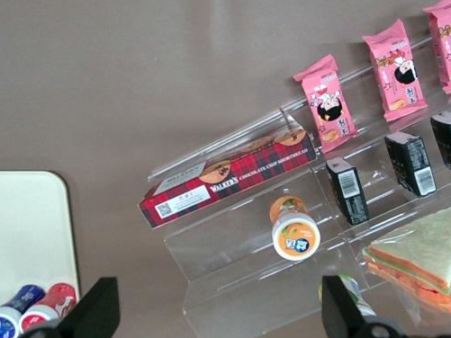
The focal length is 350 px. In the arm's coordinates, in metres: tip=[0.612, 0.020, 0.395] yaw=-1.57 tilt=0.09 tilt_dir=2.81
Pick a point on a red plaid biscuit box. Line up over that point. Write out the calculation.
Red plaid biscuit box: at (227, 180)
Where the gripper would land: (245, 151)
Error right in the image ≈ -0.023 m
Error up in the image ≈ -0.033 m
Image right, in the arm's axes = (cos(yaw), sin(yaw)) = (cos(-1.57), sin(-1.57)) = (0.001, -1.000)
Image up, in the arm's axes = (-sin(yaw), cos(yaw)) = (1.000, 0.001)
Move = error right × image right + error up × image up = -0.023 × (0.001, -1.000) + (-0.033) × (1.000, 0.001) = (-0.033, 0.023) m
Goal = tip + move = (0.612, 0.020) + (-0.033, 0.023) = (0.579, 0.043) m
Distance to move = √((-0.033)² + 0.023²) = 0.040 m
Lined up before the move (within 0.02 m)? 0.040 ≥ 0.02, so no
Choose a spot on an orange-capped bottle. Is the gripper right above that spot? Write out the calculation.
Orange-capped bottle: at (293, 230)
Where the gripper would land: (245, 151)
Error right in the image ≈ 0.056 m
Error up in the image ≈ -0.078 m
Image right, in the arm's axes = (cos(yaw), sin(yaw)) = (cos(-1.57), sin(-1.57)) = (0.001, -1.000)
Image up, in the arm's axes = (-sin(yaw), cos(yaw)) = (1.000, 0.001)
Move = error right × image right + error up × image up = 0.056 × (0.001, -1.000) + (-0.078) × (1.000, 0.001) = (-0.078, -0.056) m
Goal = tip + move = (0.612, 0.020) + (-0.078, -0.056) = (0.534, -0.036) m
Distance to move = √((-0.078)² + (-0.056)²) = 0.096 m
Lined up (within 0.02 m)? 0.096 ≥ 0.02, so no
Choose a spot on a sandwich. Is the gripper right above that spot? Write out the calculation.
Sandwich: at (429, 254)
Where the gripper would land: (245, 151)
Error right in the image ≈ 0.192 m
Error up in the image ≈ -0.089 m
Image right, in the arm's axes = (cos(yaw), sin(yaw)) = (cos(-1.57), sin(-1.57)) = (0.001, -1.000)
Image up, in the arm's axes = (-sin(yaw), cos(yaw)) = (1.000, 0.001)
Move = error right × image right + error up × image up = 0.192 × (0.001, -1.000) + (-0.089) × (1.000, 0.001) = (-0.089, -0.192) m
Goal = tip + move = (0.612, 0.020) + (-0.089, -0.192) = (0.523, -0.172) m
Distance to move = √((-0.089)² + (-0.192)²) = 0.212 m
Lined up (within 0.02 m)? 0.212 ≥ 0.02, so no
